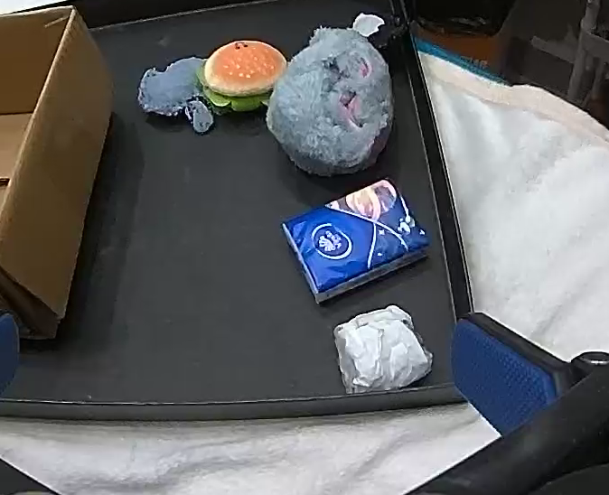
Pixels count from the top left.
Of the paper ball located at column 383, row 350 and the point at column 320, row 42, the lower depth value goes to the paper ball located at column 383, row 350.
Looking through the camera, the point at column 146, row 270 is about 403 millimetres away.
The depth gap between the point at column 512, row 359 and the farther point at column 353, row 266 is 263 millimetres.
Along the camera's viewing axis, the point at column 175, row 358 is 371 millimetres out.
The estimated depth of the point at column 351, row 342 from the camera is 339 millimetres.
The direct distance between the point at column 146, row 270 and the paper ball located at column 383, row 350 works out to 156 millimetres.
